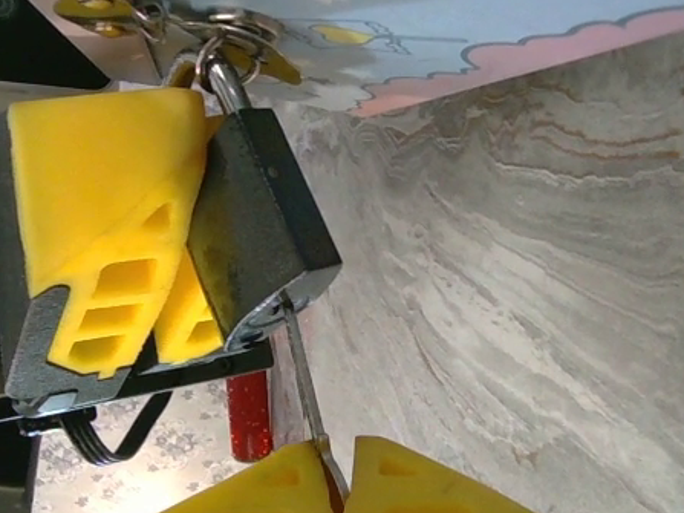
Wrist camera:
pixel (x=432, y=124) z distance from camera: 7.5 inches
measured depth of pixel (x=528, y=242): 5.6 inches
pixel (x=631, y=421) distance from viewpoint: 4.5 inches
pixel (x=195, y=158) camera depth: 3.7 inches
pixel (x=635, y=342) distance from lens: 4.4 inches
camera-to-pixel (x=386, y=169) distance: 9.3 inches
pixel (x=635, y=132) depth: 4.3 inches
